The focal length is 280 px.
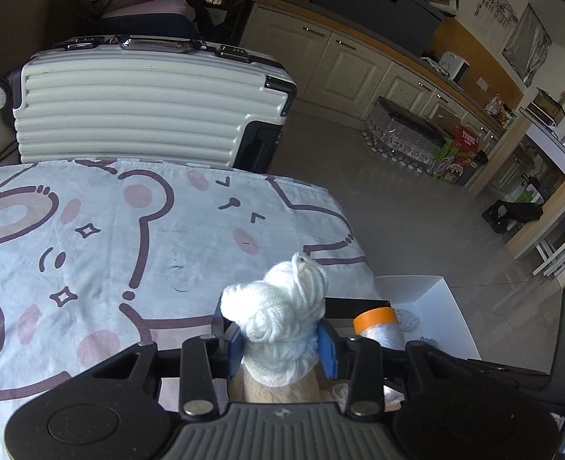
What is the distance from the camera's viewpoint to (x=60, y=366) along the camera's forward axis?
18.8 centimetres

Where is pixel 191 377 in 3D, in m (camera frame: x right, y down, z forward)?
(-0.026, 0.041, 0.069)

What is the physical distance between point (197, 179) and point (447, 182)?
5.346ft

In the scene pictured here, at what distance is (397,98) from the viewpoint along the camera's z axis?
1361mm

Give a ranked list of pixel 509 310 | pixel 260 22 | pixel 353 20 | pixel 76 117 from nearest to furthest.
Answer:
pixel 76 117 → pixel 509 310 → pixel 260 22 → pixel 353 20

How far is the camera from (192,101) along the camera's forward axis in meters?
0.385

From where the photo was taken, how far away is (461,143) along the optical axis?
52.32 inches

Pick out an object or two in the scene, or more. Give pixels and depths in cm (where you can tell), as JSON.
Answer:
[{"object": "beige plush toy", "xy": [279, 388]}, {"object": "orange end band", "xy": [376, 320]}, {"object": "ribbed white hard-shell suitcase", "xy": [139, 108], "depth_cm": 36.5}, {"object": "pale bear-print cloth", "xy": [112, 248], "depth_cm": 30.5}]

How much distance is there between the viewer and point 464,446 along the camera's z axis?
36 millimetres

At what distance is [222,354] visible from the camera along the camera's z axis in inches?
3.73

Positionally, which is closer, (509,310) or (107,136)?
(107,136)

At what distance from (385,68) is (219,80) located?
1217 millimetres

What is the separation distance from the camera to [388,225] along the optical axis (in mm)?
961

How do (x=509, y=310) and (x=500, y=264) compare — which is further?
(x=500, y=264)

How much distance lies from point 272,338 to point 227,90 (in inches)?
15.10

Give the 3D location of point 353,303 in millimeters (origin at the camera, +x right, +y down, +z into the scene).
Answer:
(81, 82, 306)

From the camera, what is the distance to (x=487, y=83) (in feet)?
6.002

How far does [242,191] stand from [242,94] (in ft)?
0.524
